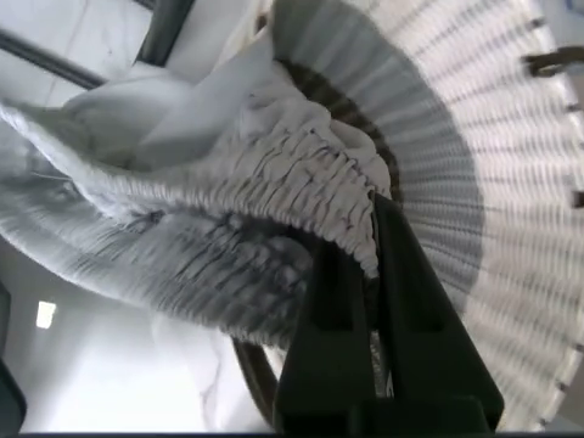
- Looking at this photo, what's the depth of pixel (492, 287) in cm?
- about 44.5 centimetres
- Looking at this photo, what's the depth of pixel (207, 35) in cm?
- about 62.2 centimetres
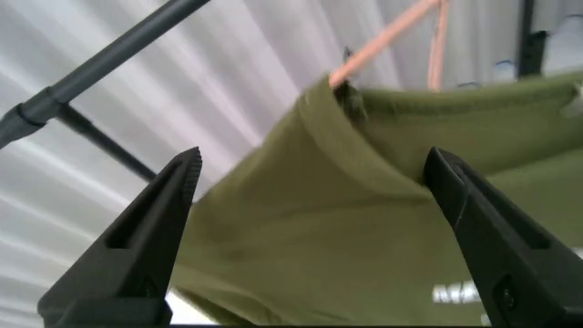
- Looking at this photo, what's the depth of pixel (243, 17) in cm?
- about 92.5 centimetres
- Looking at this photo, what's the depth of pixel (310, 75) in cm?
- about 113.2 centimetres
